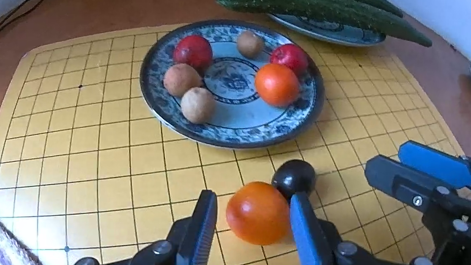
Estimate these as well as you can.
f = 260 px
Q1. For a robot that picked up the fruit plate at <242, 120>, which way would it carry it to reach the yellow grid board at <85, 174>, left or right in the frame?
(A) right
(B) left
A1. B

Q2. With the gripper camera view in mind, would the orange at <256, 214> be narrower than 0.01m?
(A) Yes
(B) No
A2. B

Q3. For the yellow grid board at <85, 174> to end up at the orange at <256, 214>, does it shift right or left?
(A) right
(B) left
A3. A

